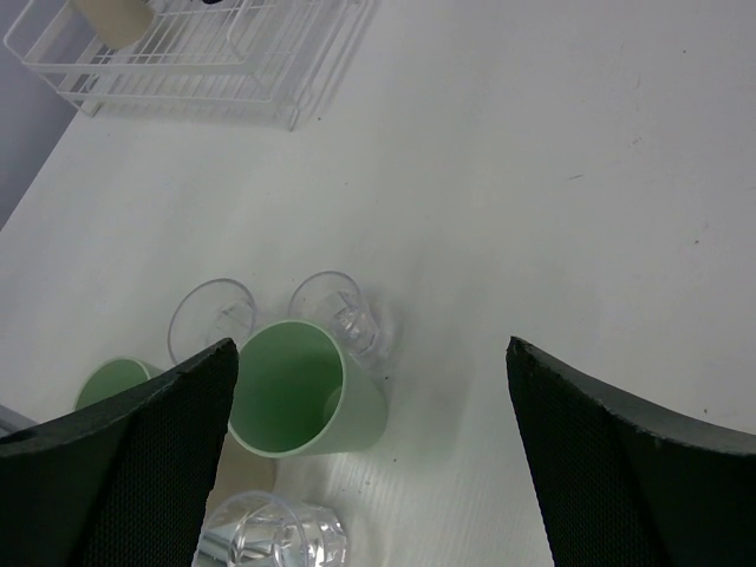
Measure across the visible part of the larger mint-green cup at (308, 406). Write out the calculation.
Physical size: about 8.3 cm
Edges: (308, 323), (308, 454)
Size in pixels = 454 - 323 = 131 px
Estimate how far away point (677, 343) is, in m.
0.34
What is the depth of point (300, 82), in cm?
59.5
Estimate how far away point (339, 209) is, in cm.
49.0
